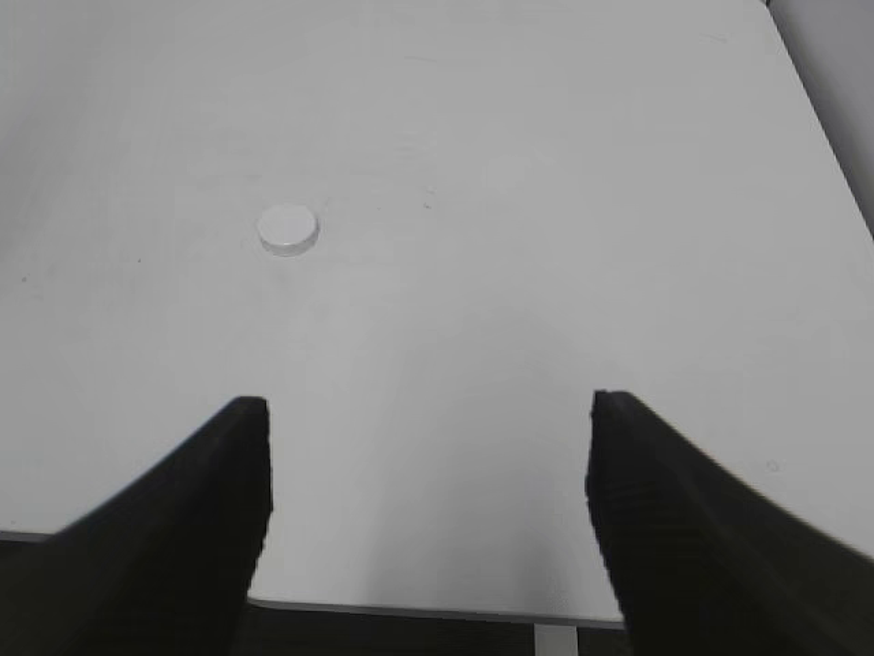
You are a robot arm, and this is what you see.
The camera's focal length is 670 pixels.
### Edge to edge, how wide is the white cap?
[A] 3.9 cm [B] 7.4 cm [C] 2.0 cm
A

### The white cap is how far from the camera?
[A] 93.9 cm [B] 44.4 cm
B

